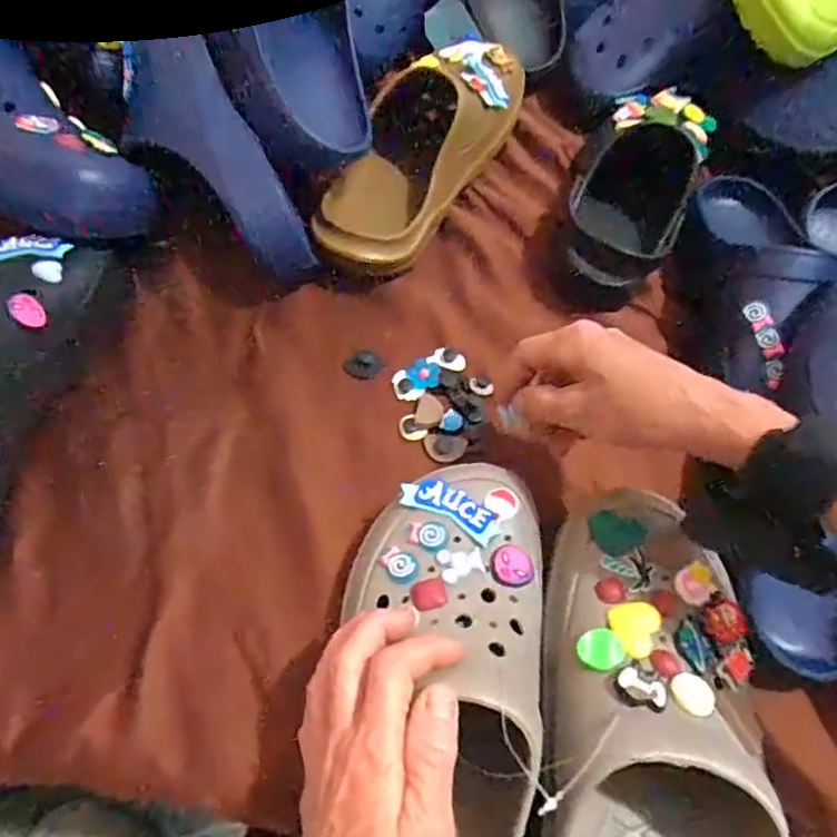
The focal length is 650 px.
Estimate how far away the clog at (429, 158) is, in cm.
56.0
